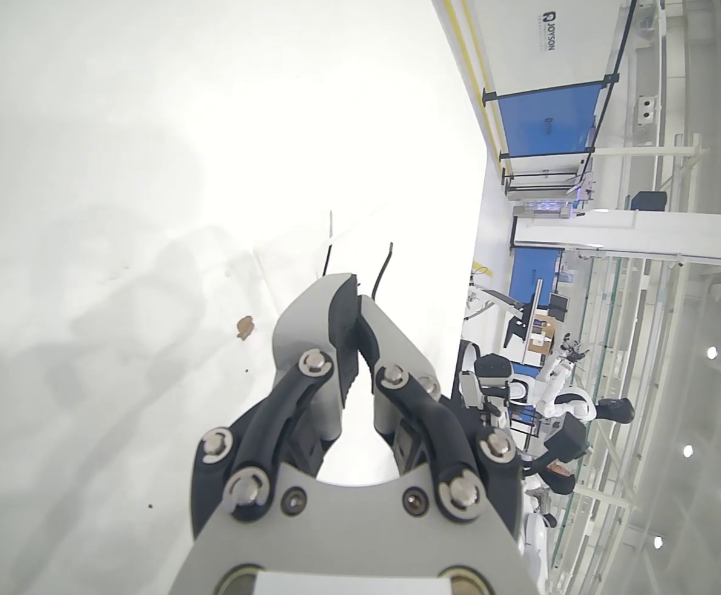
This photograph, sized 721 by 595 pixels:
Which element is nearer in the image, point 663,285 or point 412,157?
point 412,157

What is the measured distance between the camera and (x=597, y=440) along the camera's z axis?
439.8 cm

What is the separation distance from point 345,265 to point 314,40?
154 millimetres

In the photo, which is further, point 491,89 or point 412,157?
point 491,89

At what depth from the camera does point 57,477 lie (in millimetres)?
100

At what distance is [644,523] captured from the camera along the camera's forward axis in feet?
12.311

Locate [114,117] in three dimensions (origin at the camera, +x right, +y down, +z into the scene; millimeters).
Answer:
(-92, -67, 100)

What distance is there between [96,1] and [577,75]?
3.543m

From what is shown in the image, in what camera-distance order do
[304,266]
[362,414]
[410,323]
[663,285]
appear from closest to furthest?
[304,266]
[362,414]
[410,323]
[663,285]

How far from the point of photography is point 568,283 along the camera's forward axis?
4601 mm

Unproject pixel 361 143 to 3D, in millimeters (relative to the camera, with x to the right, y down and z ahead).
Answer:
(1, -128, 239)

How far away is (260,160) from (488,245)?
413.9 cm

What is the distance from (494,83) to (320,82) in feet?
11.152

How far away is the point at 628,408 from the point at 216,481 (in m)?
3.363

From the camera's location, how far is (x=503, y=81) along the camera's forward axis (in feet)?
8.619

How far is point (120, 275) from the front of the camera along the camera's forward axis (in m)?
0.111

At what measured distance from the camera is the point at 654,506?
3726mm

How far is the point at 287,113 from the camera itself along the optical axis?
0.169m

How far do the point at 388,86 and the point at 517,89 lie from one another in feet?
11.141

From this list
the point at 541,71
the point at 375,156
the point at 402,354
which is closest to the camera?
the point at 402,354

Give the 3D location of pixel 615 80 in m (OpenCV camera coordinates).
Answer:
(2.243, -1.916, 2.344)

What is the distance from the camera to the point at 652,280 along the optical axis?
13.416 ft
